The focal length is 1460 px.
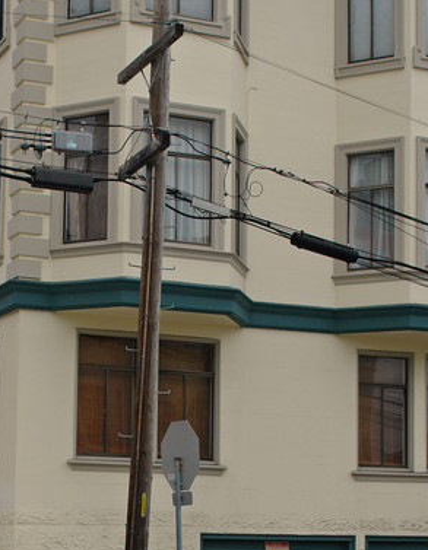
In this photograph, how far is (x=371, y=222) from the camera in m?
23.5

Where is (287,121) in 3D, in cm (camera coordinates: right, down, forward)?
(116, -245, 2334)

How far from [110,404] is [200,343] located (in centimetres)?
177

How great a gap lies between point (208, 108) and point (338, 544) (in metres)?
7.03

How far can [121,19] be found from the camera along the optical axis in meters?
21.3

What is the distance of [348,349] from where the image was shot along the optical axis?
76.1ft

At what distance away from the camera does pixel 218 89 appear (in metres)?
21.8

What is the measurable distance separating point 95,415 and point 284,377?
3.17 meters

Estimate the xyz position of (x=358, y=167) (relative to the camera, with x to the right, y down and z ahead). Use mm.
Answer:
(2331, -1746, 23675)

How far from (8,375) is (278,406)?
4.25 metres

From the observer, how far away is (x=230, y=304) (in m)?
21.3

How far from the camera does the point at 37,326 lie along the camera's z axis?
20.9 meters

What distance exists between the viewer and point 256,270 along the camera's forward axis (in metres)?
22.7

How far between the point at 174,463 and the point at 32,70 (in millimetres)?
7259

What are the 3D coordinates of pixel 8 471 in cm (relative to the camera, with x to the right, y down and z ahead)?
(-294, 281, 2075)

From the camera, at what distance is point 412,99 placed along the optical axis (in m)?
23.4

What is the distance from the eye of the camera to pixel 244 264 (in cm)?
2224

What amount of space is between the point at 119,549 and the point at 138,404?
16.5 feet
